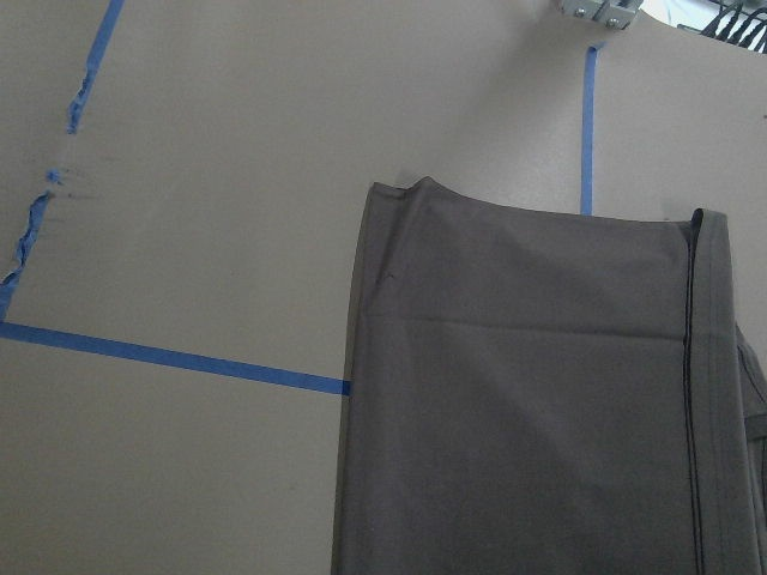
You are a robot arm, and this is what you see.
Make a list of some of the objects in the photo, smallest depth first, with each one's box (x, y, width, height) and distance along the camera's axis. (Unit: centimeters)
- blue tape: [0, 322, 350, 73], 34.8 cm
- blue tape: [0, 190, 52, 131], 36.6 cm
- dark gray cloth: [337, 178, 426, 397], 40.1 cm
- blue tape: [67, 0, 56, 134], 41.5 cm
- blue tape: [580, 42, 25, 174], 46.0 cm

